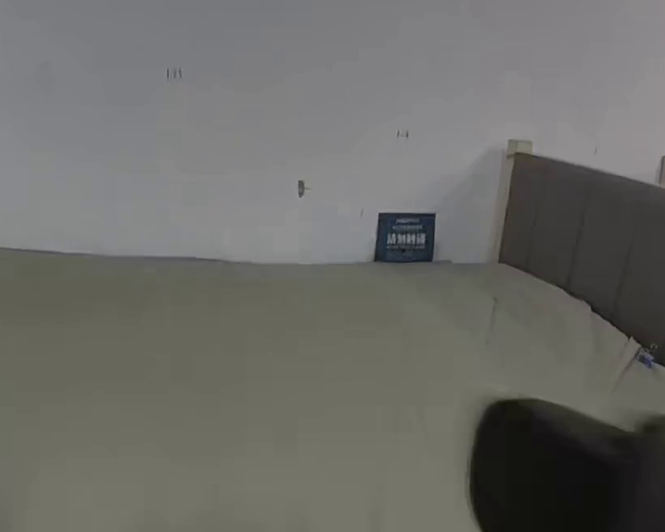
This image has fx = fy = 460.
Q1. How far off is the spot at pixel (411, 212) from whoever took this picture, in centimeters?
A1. 127.5 cm

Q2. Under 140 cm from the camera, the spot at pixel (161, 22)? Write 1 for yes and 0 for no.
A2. 1

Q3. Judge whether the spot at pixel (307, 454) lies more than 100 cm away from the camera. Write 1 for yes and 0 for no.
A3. 0

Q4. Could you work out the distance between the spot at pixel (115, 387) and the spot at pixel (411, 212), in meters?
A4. 0.924 m

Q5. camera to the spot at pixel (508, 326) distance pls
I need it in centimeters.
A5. 87.8 cm

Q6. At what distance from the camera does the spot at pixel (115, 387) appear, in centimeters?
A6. 57.4 cm

